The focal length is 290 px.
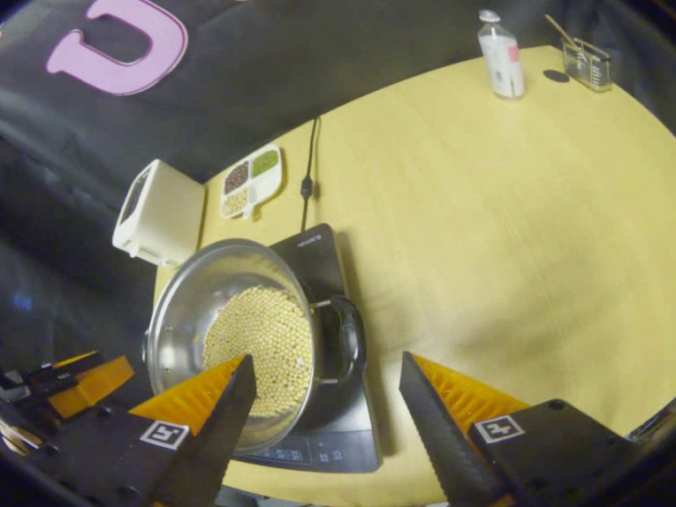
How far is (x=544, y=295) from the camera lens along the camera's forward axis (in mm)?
238

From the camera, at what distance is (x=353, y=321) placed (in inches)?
8.88

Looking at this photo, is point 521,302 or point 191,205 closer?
point 521,302

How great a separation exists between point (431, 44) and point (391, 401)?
0.672 meters

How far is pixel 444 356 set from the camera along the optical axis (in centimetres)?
26.6

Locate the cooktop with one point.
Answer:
(323, 245)

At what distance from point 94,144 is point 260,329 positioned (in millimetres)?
622

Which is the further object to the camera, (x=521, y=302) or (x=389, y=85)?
(x=389, y=85)

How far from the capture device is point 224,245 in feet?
1.015

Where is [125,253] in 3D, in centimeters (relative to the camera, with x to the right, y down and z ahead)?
(-64.5, 0.5, 69.0)

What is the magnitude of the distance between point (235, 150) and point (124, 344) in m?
0.664

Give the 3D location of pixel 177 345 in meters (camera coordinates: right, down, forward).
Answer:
(-0.225, 0.150, 0.337)

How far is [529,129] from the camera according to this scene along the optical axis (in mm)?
314

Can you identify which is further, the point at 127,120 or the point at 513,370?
the point at 127,120

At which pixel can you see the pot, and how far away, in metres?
[191,302], 0.355 metres

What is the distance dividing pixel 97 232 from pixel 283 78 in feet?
2.327

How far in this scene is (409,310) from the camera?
308mm

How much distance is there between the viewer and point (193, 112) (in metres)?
0.458

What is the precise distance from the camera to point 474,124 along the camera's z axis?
365 mm
